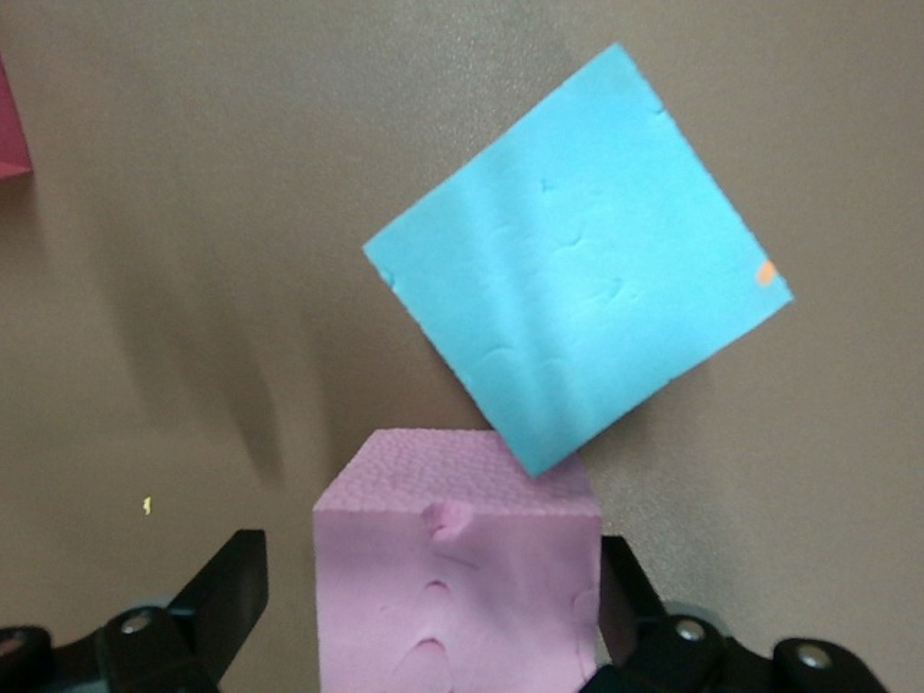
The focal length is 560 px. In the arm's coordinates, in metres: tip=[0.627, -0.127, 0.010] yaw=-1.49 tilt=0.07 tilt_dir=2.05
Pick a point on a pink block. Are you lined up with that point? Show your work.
Pink block: at (455, 576)
Going straight down, the gripper lands at: (431, 564)
Gap right in the image ≈ 0.012 m
Gap up in the image ≈ 0.023 m, ignoring height (the point only appears below the landing spot because of the viewpoint)
Image right, in the arm's axes = (cos(yaw), sin(yaw)) = (cos(-1.49), sin(-1.49)) = (0.081, -0.997)
Image up, in the arm's axes = (-sin(yaw), cos(yaw)) = (0.997, 0.081)
Move = gap right * image right + gap up * image up = 0.012 * (0.081, -0.997) + 0.023 * (0.997, 0.081) = (0.024, -0.010) m
Target = tip + move = (0.627, -0.127) + (0.024, -0.010) = (0.651, -0.137) m
Distance to move = sqrt(0.024^2 + (-0.010)^2) = 0.026 m
Lined up (within 0.02 m)? 0.026 >= 0.02, so no
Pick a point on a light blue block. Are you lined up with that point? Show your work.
Light blue block: at (579, 311)
Going straight down, the gripper lands at: (431, 564)
Gap right in the image ≈ 0.036 m
Gap up in the image ≈ 0.075 m
Image right, in the arm's axes = (cos(yaw), sin(yaw)) = (cos(-1.49), sin(-1.49)) = (0.081, -0.997)
Image up, in the arm's axes = (-sin(yaw), cos(yaw)) = (0.997, 0.081)
Move = gap right * image right + gap up * image up = 0.036 * (0.081, -0.997) + 0.075 * (0.997, 0.081) = (0.078, -0.030) m
Target = tip + move = (0.627, -0.127) + (0.078, -0.030) = (0.705, -0.157) m
Distance to move = sqrt(0.078^2 + (-0.030)^2) = 0.084 m
Lined up (within 0.02 m)? 0.084 >= 0.02, so no
